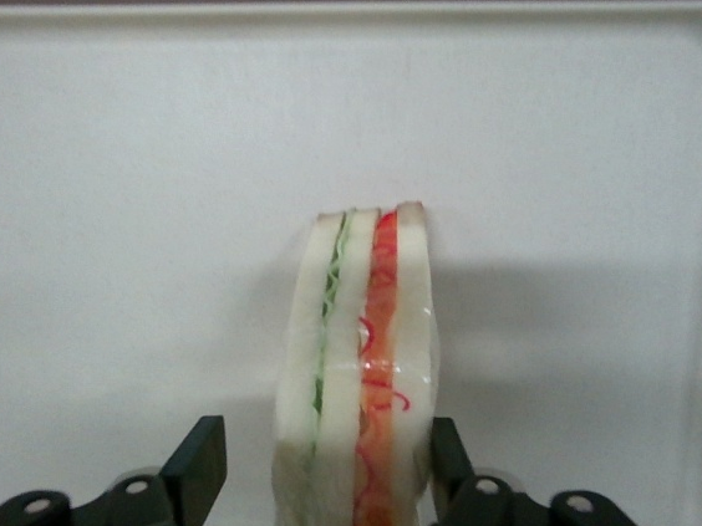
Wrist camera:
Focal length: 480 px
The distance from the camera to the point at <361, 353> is 14.2cm.
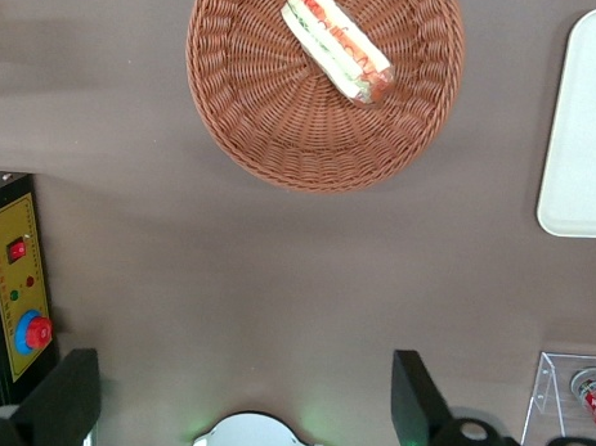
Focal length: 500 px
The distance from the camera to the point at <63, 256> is 69.2cm.
